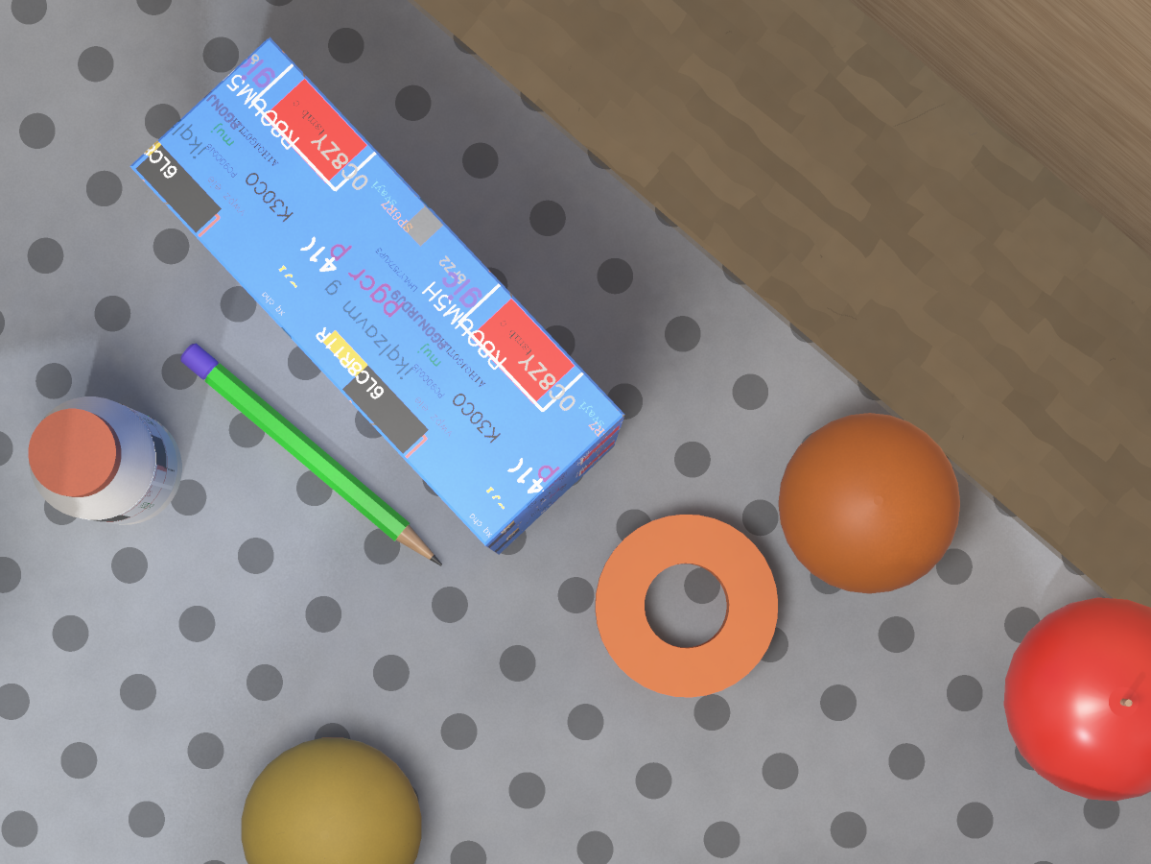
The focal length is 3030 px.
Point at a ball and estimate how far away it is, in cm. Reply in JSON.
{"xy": [869, 503], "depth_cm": 109.3}
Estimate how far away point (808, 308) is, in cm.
182.8
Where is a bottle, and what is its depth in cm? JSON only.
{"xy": [104, 462], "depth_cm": 103.3}
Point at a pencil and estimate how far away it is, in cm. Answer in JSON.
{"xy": [304, 449], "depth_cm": 115.2}
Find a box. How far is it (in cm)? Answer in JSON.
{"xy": [382, 296], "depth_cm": 95.8}
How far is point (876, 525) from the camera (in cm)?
109.3
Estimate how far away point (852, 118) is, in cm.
183.4
